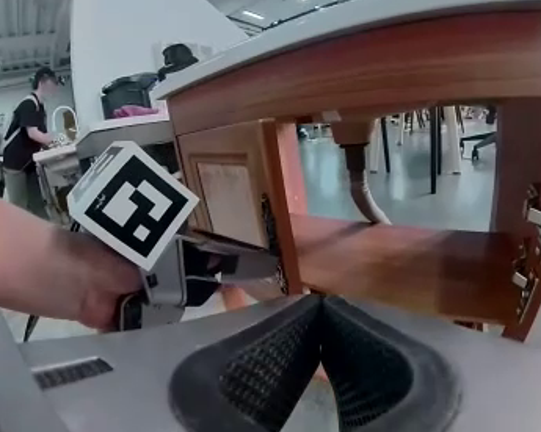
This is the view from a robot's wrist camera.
**quick check: the spot at pixel 339,238 or the spot at pixel 522,165 closer to cam? Tell me briefly.**
The spot at pixel 522,165.

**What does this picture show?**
A gripper with dark textured fingers faces an open wooden cabinet with a pipe inside, while a hand and a marker cube are at the left and a person stands in the background.

**If I drew a straight line from the spot at pixel 339,238 to the open cabinet floor at 414,259, how long would it be? Tell me briefly.**
Roughly 16.4 cm.

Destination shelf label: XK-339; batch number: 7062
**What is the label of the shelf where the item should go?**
The item should go to the shelf labelled XK-339.

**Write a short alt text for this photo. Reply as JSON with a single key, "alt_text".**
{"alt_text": "Gripper camera view of an open wooden cabinet with a drain pipe inside, beside a hand and a cube with a black and white marker"}

**nearer the camera? the spot at pixel 276,182 or the open cabinet floor at 414,259
Tell me briefly.**
The spot at pixel 276,182 is closest.

